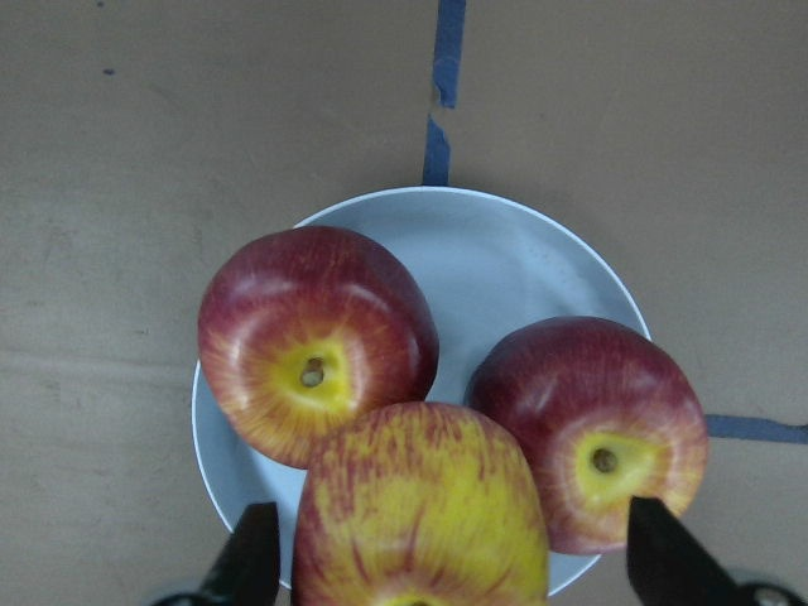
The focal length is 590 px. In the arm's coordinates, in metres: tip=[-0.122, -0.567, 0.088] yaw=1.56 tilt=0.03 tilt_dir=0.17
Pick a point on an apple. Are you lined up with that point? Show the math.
Apple: at (318, 335)
Spot straight below the gripper: (435, 412)
Offset right in the image ~ -0.037 m
Offset up in the image ~ 0.048 m
Image right, in the arm's axes = (cos(yaw), sin(yaw)) = (cos(1.56), sin(1.56)) = (0.011, 1.000)
Image up, in the arm's axes = (-sin(yaw), cos(yaw)) = (-1.000, 0.011)
Move = offset right * image right + offset up * image up = -0.037 * (0.011, 1.000) + 0.048 * (-1.000, 0.011) = (-0.048, -0.036) m
Goal = tip + move = (-0.122, -0.567) + (-0.048, -0.036) = (-0.170, -0.603) m
Distance to move = sqrt((-0.048)**2 + (-0.036)**2) = 0.060 m
Lined up (within 0.02 m)? 0.060 >= 0.02, so no
